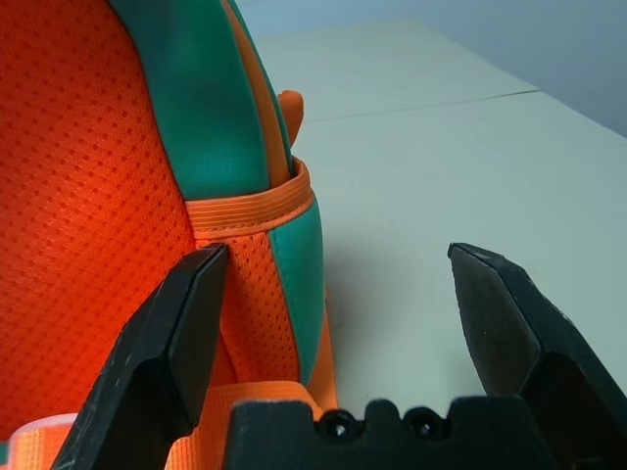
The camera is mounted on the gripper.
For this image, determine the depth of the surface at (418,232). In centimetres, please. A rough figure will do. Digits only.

28

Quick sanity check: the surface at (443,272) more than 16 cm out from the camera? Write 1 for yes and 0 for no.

1

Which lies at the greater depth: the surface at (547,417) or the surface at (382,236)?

surface at (382,236)

